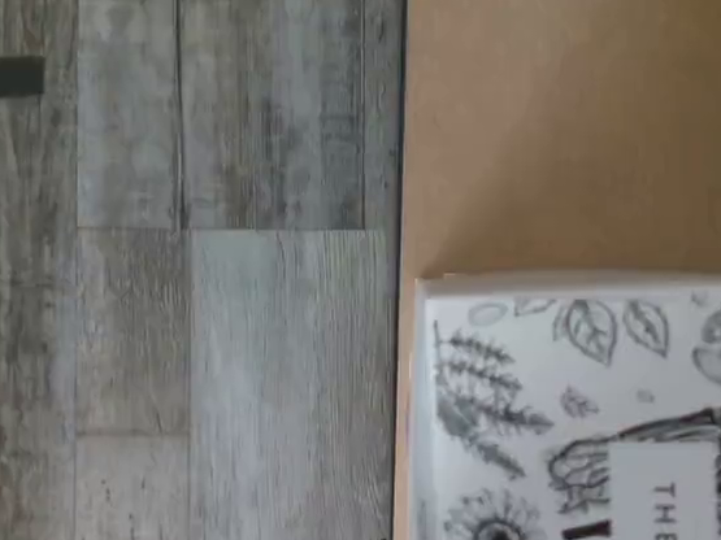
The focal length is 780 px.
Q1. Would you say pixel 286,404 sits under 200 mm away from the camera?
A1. Nope

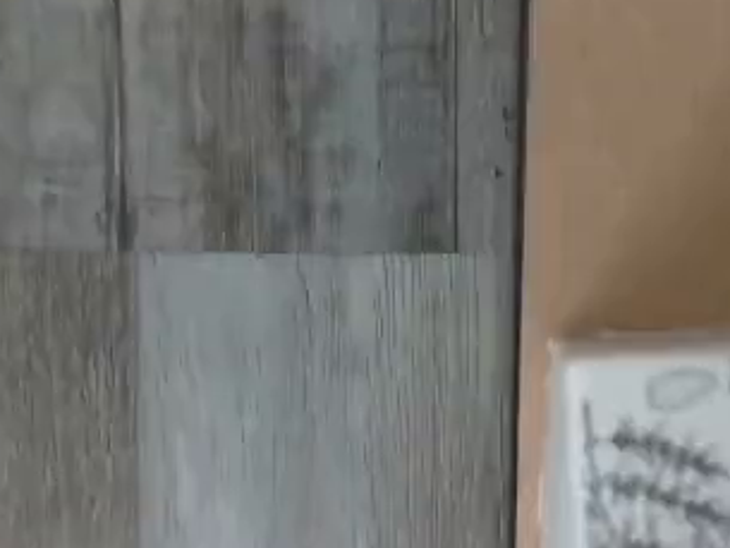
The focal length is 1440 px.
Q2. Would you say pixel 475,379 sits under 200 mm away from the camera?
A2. Nope

